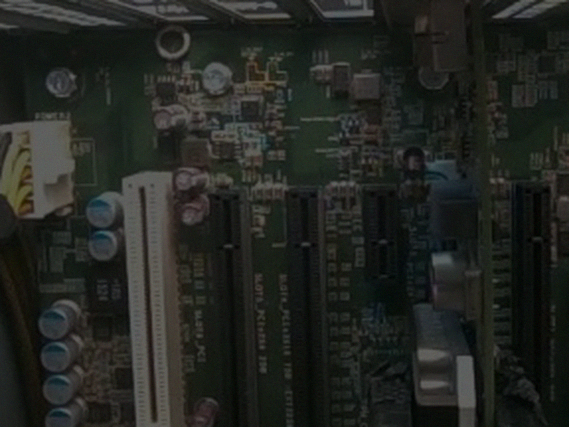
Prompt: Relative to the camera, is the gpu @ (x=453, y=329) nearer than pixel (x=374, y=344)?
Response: yes

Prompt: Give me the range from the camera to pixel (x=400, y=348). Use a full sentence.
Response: The estimated depth of pixel (x=400, y=348) from the camera is 8.6 inches.

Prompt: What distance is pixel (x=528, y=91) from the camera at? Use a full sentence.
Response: From where the picture was taken, pixel (x=528, y=91) is about 8.0 inches away.

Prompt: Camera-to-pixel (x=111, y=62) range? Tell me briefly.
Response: Pixel (x=111, y=62) appears at a camera distance of 8.5 inches.

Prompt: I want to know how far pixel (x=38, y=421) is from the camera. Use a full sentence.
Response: The distance from the camera to pixel (x=38, y=421) comes out to 9.0 inches.

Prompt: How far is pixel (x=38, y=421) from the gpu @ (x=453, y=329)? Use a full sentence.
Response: The segment joining pixel (x=38, y=421) and the gpu @ (x=453, y=329) has a length of 5.1 inches.

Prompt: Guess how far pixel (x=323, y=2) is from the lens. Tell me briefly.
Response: The depth of pixel (x=323, y=2) is 8.0 inches.

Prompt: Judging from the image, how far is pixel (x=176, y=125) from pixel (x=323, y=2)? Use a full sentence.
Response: Measured point to point, pixel (x=176, y=125) and pixel (x=323, y=2) are 2.0 inches apart.

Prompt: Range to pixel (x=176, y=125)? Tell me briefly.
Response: The distance between the lens and pixel (x=176, y=125) is 8.4 inches.

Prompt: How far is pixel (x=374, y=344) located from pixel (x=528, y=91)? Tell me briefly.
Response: The Euclidean distance from pixel (x=374, y=344) to pixel (x=528, y=91) measures 3.2 inches.

